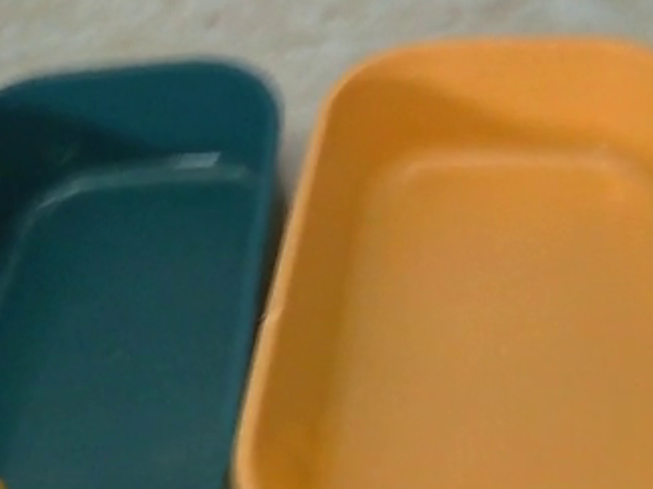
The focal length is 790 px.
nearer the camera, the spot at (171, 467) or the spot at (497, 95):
the spot at (171, 467)
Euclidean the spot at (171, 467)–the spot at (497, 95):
21.9 cm
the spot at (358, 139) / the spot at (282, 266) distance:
10.4 cm
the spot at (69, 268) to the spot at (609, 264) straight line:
25.4 cm
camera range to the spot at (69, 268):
39.3 cm
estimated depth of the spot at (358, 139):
37.0 cm
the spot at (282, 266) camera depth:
28.9 cm
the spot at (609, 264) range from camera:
33.6 cm
